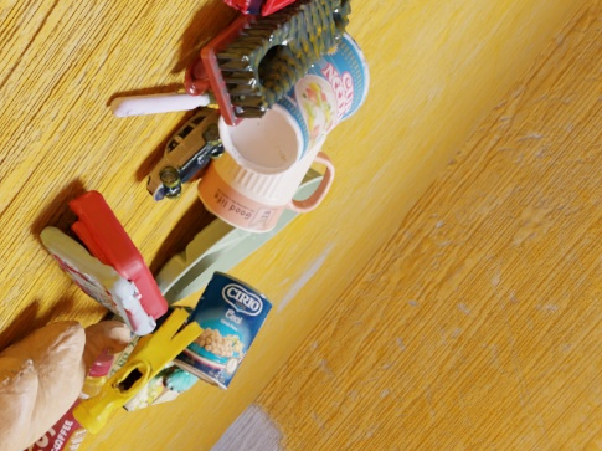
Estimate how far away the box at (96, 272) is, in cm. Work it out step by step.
Edge pixels: (69, 203), (161, 316)
Real span ≈ 11.6 cm
Span in pixels = sqrt((161 - 69)^2 + (316 - 203)^2) = 146 px
Focal length ≈ 1140 px
Depth = focal length * real span / span in pixels = 1140 * 11.6 / 146 = 90.6 cm
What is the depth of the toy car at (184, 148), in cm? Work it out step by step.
Edge pixels: (220, 116), (147, 191)
Real span ≈ 8.6 cm
Span in pixels = sqrt((220 - 147)^2 + (191 - 116)^2) = 105 px
Depth = focal length * real span / span in pixels = 1140 * 8.6 / 105 = 93.4 cm
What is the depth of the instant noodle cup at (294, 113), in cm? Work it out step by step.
Edge pixels: (234, 160), (367, 65)
Real span ≈ 13.0 cm
Span in pixels = sqrt((367 - 234)^2 + (160 - 65)^2) = 163 px
Depth = focal length * real span / span in pixels = 1140 * 13.0 / 163 = 90.9 cm
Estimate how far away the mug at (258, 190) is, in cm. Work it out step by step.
Edge pixels: (197, 187), (331, 187)
Real span ≈ 12.5 cm
Span in pixels = 331 - 197 = 134 px
Depth = focal length * real span / span in pixels = 1140 * 12.5 / 134 = 106.3 cm
